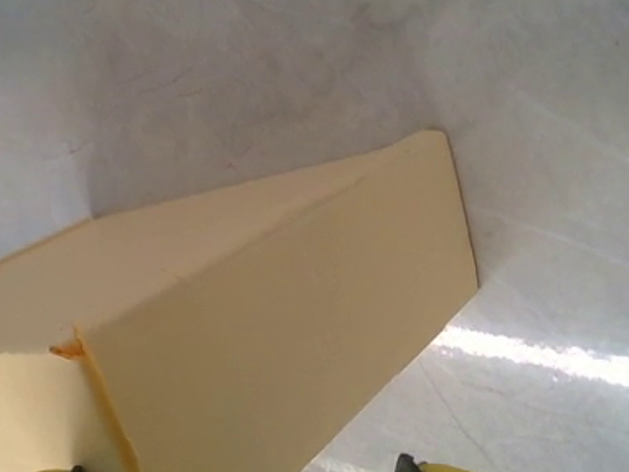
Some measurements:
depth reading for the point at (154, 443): 3.5 inches
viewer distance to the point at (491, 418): 6.9 inches
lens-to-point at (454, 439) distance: 7.2 inches
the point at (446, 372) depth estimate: 7.0 inches
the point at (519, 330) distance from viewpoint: 6.3 inches
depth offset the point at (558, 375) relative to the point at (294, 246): 1.7 inches
